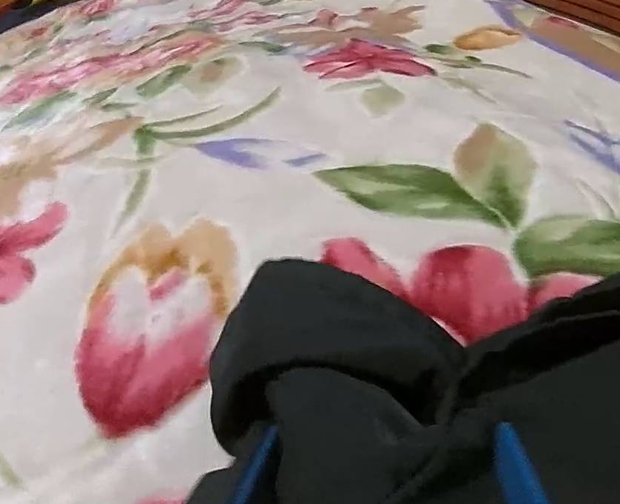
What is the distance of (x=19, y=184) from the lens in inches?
12.19

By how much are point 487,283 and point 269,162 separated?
160mm

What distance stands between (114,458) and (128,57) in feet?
2.076

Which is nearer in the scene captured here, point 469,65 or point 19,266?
point 19,266

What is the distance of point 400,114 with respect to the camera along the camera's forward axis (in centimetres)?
33.7

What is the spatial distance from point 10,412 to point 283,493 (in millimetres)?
142

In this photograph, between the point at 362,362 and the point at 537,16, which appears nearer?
the point at 362,362

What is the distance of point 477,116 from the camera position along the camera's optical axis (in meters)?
0.329

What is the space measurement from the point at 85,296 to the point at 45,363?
4.1 cm

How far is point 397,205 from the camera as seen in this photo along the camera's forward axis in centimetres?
24.7

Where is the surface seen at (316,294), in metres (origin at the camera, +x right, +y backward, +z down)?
(0.002, -0.128, 0.012)

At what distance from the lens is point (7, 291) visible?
21.5 centimetres

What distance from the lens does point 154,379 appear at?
0.168m

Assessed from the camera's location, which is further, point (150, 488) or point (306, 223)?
point (306, 223)

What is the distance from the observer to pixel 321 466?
0.089 metres

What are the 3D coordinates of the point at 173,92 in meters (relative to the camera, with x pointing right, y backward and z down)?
(-0.136, -0.413, -0.156)

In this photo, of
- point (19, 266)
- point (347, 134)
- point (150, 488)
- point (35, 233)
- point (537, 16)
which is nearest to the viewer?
point (150, 488)

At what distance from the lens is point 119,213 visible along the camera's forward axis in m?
0.260

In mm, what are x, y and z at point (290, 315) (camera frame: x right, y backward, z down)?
(-5, -122, 17)

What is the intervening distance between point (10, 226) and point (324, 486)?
0.283 meters

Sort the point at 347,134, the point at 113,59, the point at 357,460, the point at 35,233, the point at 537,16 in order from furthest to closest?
the point at 113,59
the point at 537,16
the point at 347,134
the point at 35,233
the point at 357,460

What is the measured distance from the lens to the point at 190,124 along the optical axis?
34.7 centimetres
